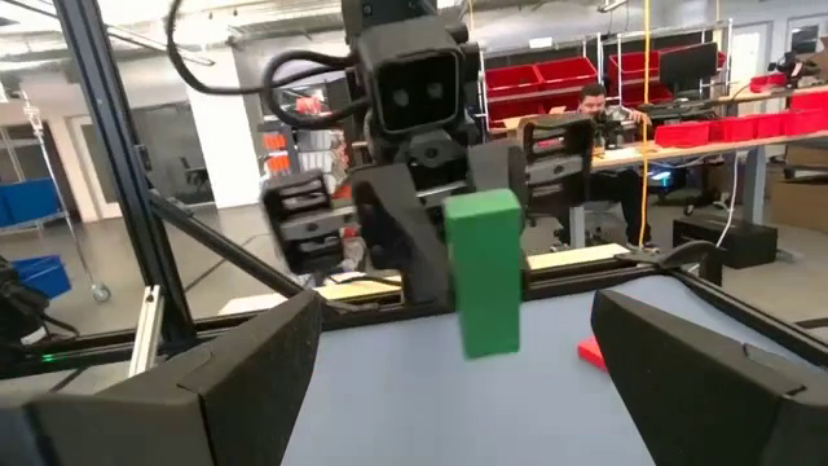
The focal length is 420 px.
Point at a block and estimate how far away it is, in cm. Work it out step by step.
Location: (485, 269)
Endpoints: (452, 278), (523, 268)
Apparent size = sqrt((523 - 452)^2 + (278 - 268)^2) = 72 px
Physical size ≈ 2.7 cm
Depth = focal length * physical size / apparent size = 420 * 2.7 / 72 = 15.8 cm
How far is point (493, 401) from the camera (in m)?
0.404
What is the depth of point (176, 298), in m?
0.576
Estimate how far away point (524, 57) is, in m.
3.987
